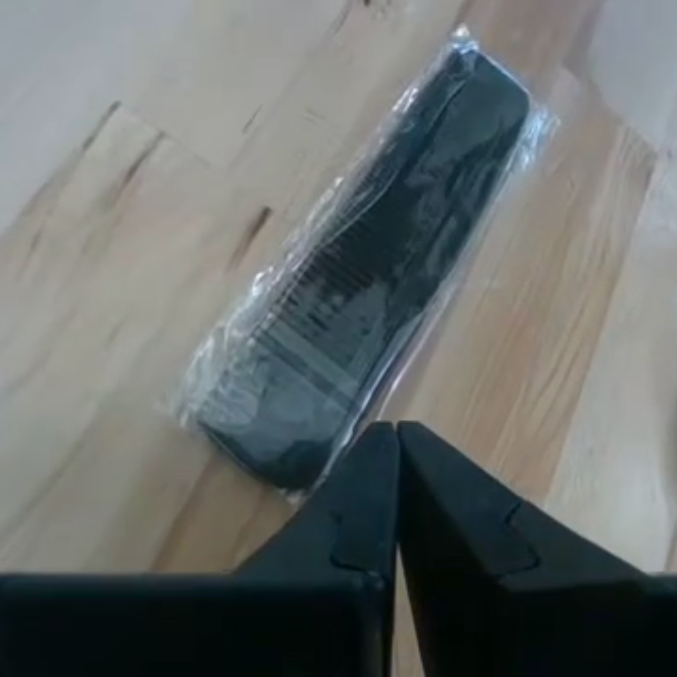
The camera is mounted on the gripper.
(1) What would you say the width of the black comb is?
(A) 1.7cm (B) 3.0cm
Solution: (B) 3.0cm
